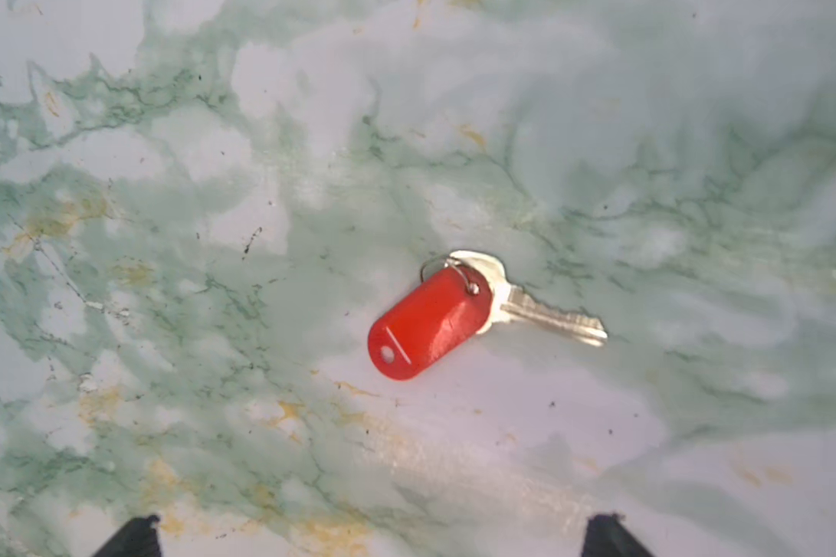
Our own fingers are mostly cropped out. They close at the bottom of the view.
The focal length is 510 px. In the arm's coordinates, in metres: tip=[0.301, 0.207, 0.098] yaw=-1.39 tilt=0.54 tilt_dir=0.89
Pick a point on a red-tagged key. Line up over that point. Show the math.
Red-tagged key: pixel (431, 322)
Where the gripper would land: (455, 393)
Gap right in the picture ≈ -0.006 m
Gap up in the picture ≈ 0.024 m
Picture right, in the arm's axes = (cos(yaw), sin(yaw)) = (cos(-1.39), sin(-1.39)) = (0.180, -0.984)
Picture up, in the arm's axes = (-sin(yaw), cos(yaw)) = (0.984, 0.180)
Move = gap right * picture right + gap up * picture up = -0.006 * (0.180, -0.984) + 0.024 * (0.984, 0.180) = (0.023, 0.010) m
New position = tip + move = (0.301, 0.207) + (0.023, 0.010) = (0.324, 0.217) m
Length of the move = sqrt(0.023^2 + 0.010^2) = 0.025 m
Lined up before the move (within 0.02 m)? 0.025 >= 0.02, so no
